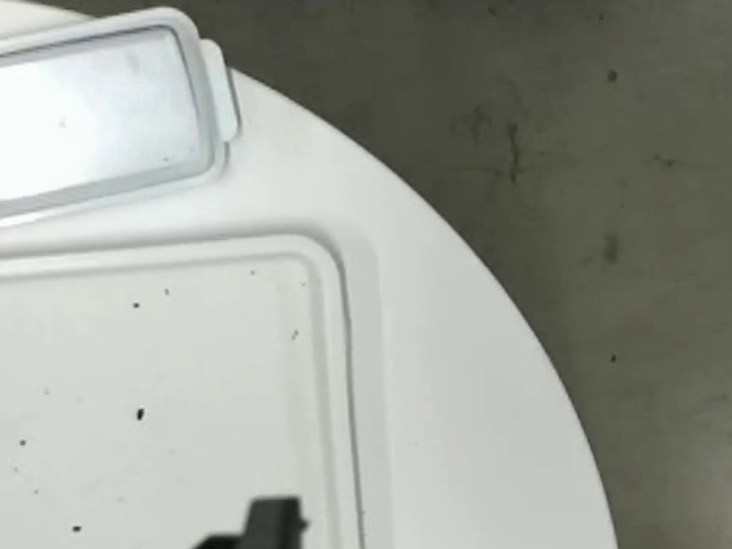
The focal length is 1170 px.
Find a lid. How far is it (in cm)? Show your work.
Location: (80, 115)
Opposite edges: (60, 28), (97, 201)
Apparent size = sqrt((97 - 60)^2 + (201 - 28)^2) = 177 px
Real size ≈ 9.3 cm
Depth = focal length * real size / apparent size = 1170 * 9.3 / 177 = 61.5 cm
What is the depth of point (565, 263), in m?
1.521
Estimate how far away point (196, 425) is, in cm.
72.0
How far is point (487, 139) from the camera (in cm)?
146.7
